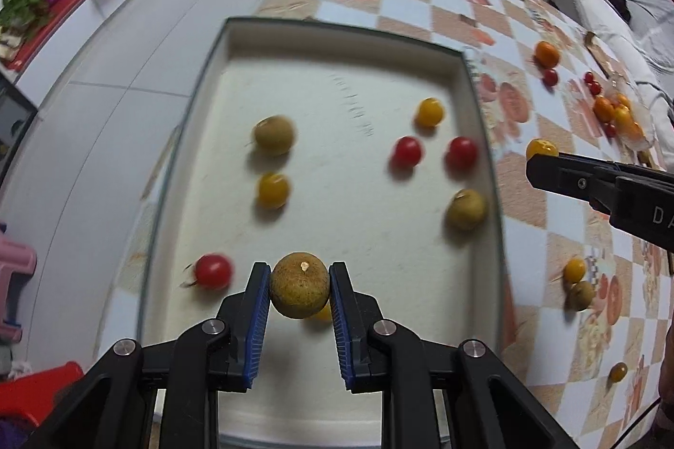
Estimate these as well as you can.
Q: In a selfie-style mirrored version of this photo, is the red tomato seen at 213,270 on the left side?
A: no
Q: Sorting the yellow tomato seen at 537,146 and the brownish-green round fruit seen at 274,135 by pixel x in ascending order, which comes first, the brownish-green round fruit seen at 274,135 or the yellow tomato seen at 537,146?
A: the brownish-green round fruit
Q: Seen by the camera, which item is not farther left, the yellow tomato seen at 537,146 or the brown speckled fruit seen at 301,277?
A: the yellow tomato
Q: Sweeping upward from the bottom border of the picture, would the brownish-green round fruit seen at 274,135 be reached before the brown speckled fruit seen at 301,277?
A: no
